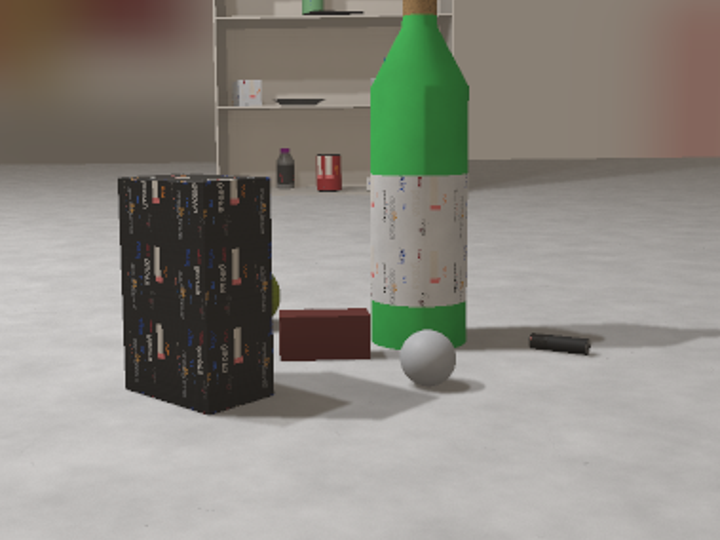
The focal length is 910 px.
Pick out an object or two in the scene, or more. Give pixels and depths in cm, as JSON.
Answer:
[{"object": "bottle", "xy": [418, 185], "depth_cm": 79.3}, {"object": "ball", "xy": [428, 358], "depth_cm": 68.6}, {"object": "block", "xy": [323, 335], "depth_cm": 78.0}, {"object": "box", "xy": [196, 289], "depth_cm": 62.4}]

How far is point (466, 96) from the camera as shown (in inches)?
31.78

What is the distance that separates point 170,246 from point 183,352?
0.249ft

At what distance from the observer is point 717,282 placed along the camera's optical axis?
1169 millimetres

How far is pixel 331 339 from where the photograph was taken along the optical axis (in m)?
0.78

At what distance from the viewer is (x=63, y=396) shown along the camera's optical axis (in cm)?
67.6

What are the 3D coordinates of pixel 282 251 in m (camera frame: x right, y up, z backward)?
(-0.125, 0.029, -1.458)

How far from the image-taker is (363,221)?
1916 millimetres

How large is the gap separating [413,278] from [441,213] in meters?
0.06

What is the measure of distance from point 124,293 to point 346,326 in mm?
197

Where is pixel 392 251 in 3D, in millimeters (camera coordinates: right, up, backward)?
(28, 16, -811)

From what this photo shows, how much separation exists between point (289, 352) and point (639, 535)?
38.1 cm

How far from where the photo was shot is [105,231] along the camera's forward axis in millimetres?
1765

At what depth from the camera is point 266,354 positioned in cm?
67.0

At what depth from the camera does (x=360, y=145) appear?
2.91m
